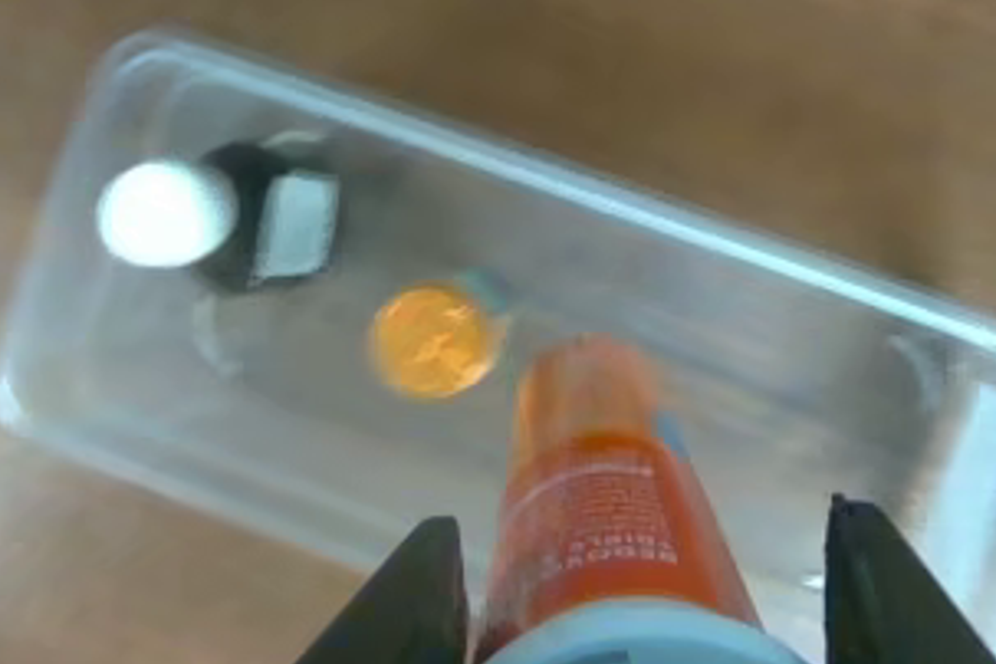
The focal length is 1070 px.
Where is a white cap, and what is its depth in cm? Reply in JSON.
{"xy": [169, 202], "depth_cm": 30.9}
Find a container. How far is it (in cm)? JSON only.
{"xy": [856, 389], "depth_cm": 41.0}
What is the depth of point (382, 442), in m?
0.42
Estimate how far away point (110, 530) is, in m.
0.42
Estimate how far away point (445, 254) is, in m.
0.42
